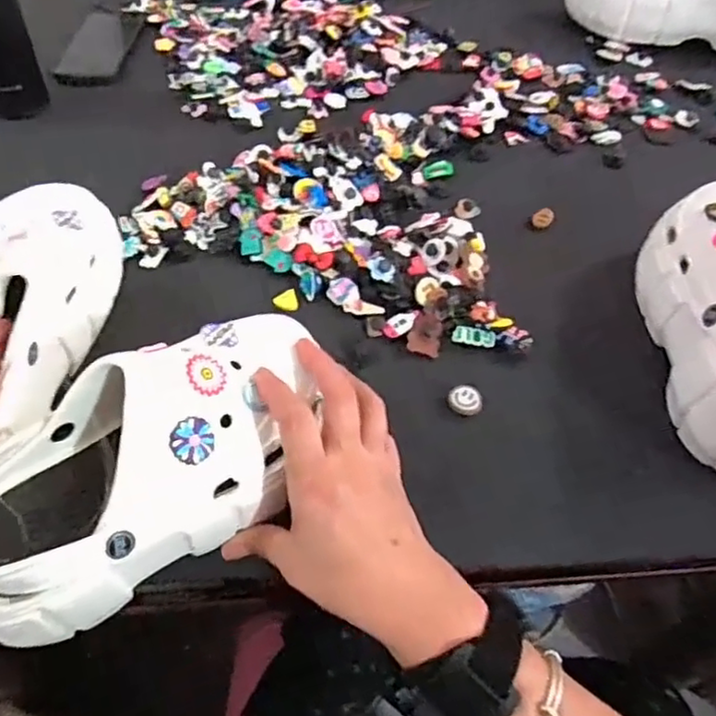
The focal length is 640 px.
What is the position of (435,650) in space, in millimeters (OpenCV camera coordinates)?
(37, 145, 326)

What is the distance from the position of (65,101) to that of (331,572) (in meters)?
0.614

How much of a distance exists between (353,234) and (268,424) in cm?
24.1

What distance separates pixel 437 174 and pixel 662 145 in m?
0.237

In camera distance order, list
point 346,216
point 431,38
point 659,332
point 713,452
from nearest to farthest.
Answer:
point 713,452 < point 659,332 < point 346,216 < point 431,38

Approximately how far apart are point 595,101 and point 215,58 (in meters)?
0.440

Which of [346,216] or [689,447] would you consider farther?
[346,216]

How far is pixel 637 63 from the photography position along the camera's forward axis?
791 millimetres

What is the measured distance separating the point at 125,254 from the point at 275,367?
0.229 m

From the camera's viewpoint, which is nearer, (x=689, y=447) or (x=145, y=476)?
(x=145, y=476)

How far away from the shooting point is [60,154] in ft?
2.183

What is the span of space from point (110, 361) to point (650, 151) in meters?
0.579

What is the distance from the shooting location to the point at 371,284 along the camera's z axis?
1.750ft

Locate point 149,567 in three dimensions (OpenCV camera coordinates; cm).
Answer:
(-12.0, 12.0, 35.7)

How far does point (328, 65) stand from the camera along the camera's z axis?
72.6 centimetres

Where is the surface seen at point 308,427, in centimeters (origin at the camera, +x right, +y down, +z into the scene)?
(-2.8, 3.9, 35.7)

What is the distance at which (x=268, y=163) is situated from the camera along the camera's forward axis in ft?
1.951

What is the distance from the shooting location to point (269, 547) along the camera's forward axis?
15.09 inches

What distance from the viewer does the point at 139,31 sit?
76.2cm

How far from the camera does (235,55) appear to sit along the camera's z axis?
74.6cm

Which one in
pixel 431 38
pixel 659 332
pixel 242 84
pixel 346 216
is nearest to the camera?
pixel 659 332

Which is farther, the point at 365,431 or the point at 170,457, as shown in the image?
the point at 365,431

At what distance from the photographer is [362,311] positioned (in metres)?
0.519
